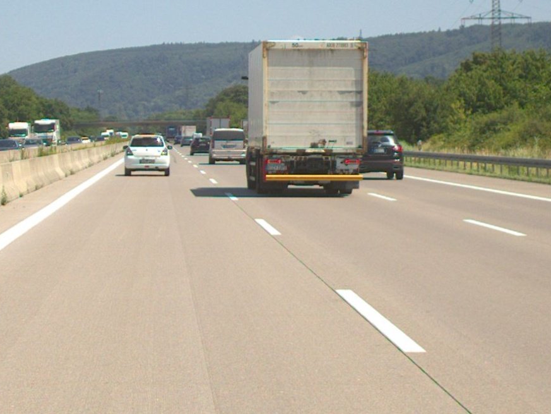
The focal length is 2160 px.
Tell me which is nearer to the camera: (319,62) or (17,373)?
(17,373)

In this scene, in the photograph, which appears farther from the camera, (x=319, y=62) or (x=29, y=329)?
(x=319, y=62)

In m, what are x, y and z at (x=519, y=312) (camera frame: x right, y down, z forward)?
(2.10, 0.90, 18.83)

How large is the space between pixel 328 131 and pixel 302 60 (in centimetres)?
178

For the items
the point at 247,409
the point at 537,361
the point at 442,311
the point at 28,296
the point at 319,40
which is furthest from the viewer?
the point at 319,40

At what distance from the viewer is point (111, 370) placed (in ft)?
46.0

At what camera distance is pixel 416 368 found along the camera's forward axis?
1431cm

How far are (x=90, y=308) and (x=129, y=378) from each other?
546cm

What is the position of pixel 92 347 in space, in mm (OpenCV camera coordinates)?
(-1306, 997, 15408)

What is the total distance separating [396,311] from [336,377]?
514 centimetres

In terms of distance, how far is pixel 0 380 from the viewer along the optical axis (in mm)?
13372

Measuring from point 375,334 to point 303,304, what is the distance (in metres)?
2.87

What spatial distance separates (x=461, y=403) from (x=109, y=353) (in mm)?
3417

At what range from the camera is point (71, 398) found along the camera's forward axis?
12525mm

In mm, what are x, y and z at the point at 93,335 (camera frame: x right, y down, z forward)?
(-1372, 966, 16289)

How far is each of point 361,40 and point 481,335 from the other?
3539 centimetres

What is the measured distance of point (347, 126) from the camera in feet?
170

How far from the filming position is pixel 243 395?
12741mm

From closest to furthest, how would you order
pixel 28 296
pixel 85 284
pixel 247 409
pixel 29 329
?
pixel 247 409
pixel 29 329
pixel 28 296
pixel 85 284

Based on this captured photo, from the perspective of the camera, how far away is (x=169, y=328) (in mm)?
17055

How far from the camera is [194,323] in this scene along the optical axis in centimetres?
1755

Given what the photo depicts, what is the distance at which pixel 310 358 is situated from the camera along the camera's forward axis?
1483cm

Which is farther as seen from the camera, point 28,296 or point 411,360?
point 28,296
